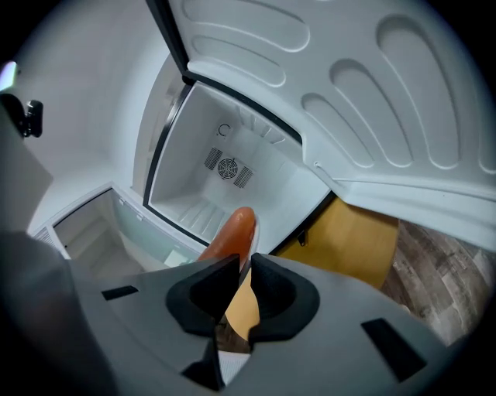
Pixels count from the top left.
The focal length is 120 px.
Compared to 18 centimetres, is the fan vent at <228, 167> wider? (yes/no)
no
